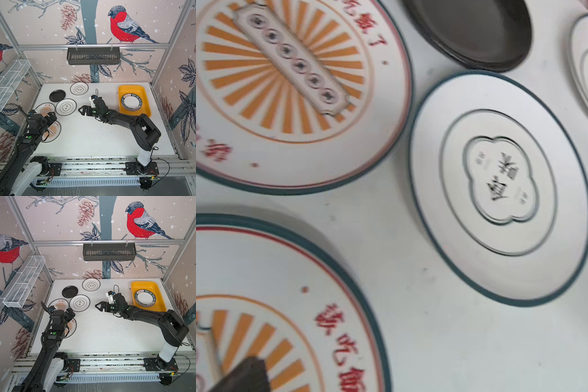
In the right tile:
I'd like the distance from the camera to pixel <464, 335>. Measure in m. 0.260 m
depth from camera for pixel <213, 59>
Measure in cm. 24.3 cm
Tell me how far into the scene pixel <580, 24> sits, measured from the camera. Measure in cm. 40.2 cm
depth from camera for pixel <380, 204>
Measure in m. 0.264 m
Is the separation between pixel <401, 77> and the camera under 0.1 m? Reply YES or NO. NO
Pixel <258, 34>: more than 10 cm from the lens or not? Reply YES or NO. YES
